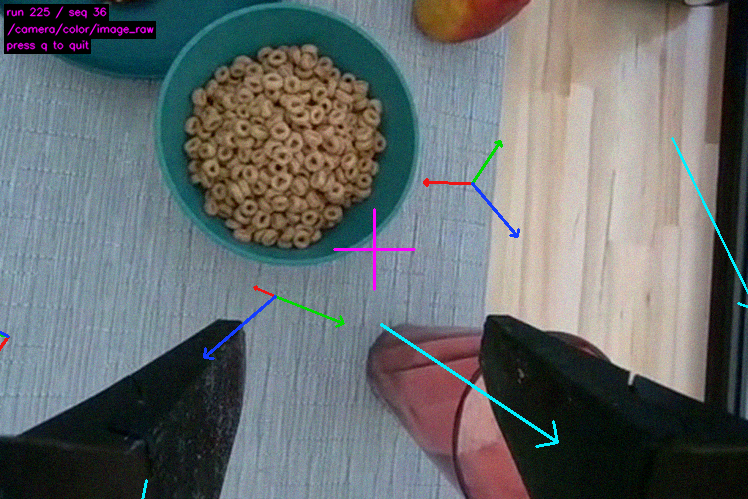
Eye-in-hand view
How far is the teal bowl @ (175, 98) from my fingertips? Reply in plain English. That's about 23.1 centimeters.
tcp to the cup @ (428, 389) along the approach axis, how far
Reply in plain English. About 10.7 centimeters, forward only.
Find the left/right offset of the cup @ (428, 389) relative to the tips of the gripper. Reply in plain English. 4.1 centimeters to the right or so.
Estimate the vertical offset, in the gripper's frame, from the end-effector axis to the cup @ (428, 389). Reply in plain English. Target offset 9.4 centimeters down.
